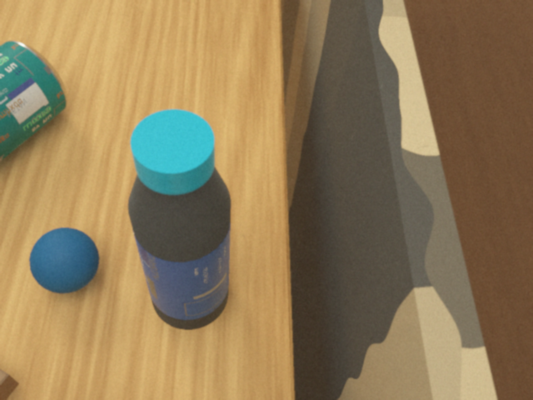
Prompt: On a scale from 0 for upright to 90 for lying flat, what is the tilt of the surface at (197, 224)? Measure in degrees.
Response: 18

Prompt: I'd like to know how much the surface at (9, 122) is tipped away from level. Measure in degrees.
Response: 70

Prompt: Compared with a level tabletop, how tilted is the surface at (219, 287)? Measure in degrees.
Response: 90

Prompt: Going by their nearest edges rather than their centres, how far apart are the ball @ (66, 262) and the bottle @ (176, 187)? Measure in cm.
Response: 3

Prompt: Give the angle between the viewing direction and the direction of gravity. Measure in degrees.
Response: 34

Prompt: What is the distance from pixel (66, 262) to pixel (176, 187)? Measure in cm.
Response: 11

